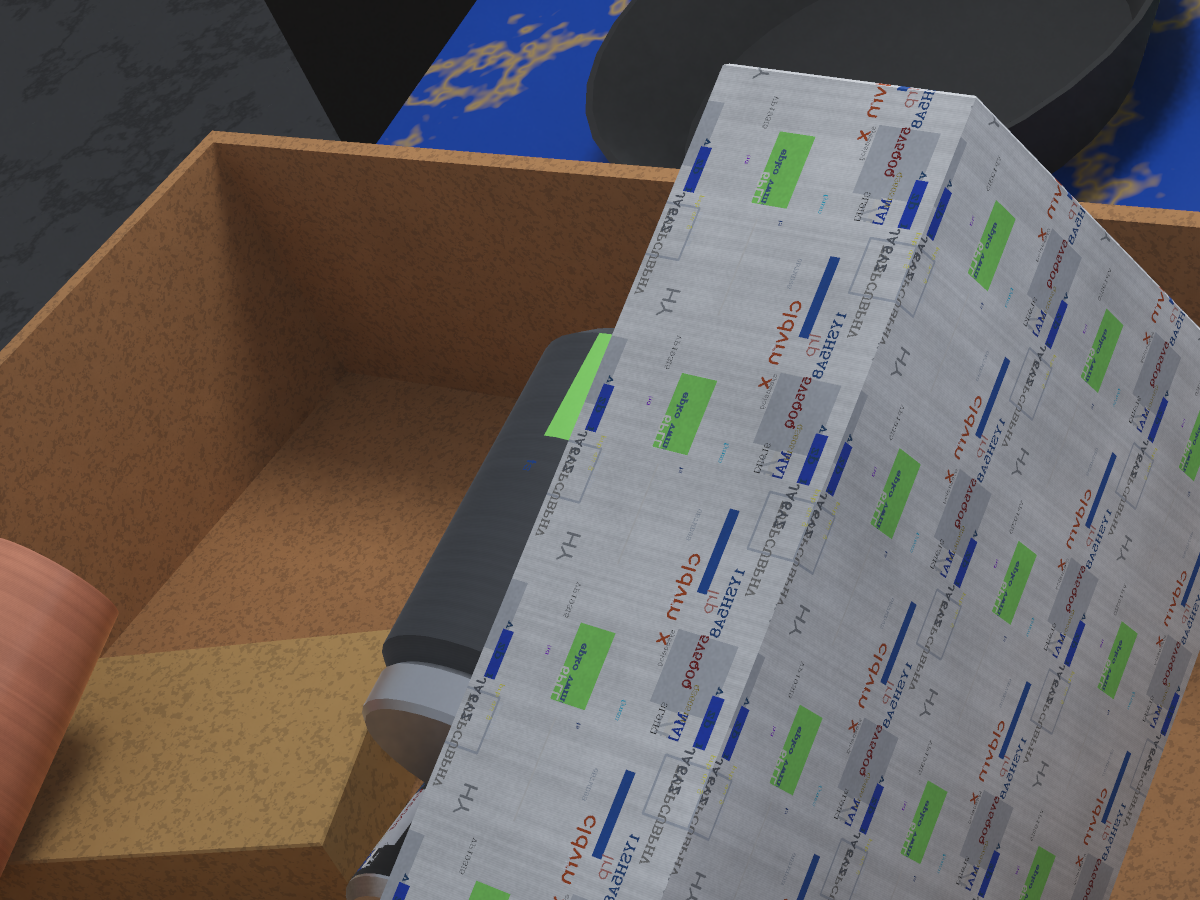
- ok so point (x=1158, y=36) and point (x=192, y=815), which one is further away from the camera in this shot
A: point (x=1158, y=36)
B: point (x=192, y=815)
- A
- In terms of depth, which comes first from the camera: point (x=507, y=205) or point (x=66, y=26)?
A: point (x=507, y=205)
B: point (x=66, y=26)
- A
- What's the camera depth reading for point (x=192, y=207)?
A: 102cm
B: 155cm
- A
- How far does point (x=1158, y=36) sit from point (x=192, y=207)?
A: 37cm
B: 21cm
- A
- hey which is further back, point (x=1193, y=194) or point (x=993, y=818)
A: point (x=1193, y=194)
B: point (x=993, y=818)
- A
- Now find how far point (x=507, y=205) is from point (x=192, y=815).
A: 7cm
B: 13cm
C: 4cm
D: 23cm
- D
